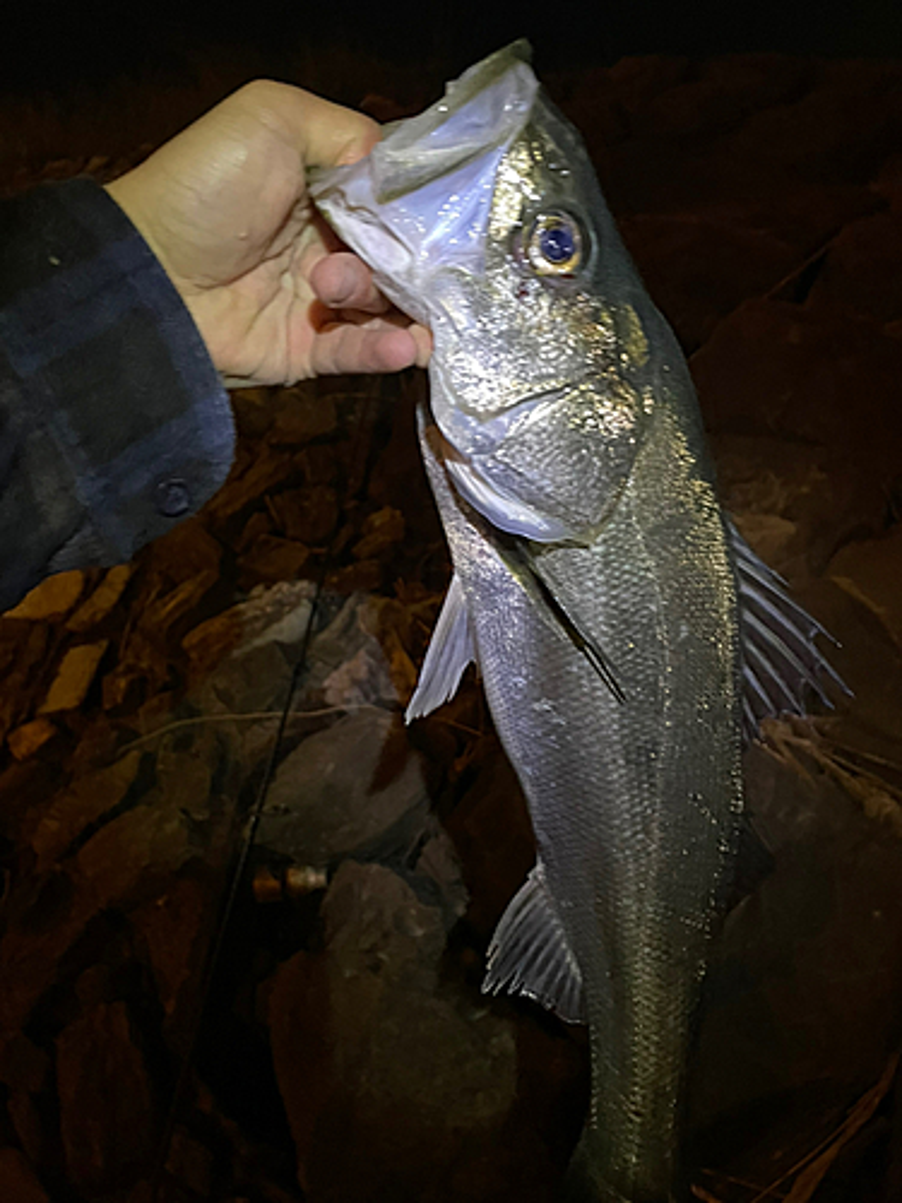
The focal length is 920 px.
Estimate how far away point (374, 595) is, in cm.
99.8
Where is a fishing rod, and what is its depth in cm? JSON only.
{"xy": [253, 821], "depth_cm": 89.3}
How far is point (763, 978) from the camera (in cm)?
74.2
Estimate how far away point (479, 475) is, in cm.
53.5
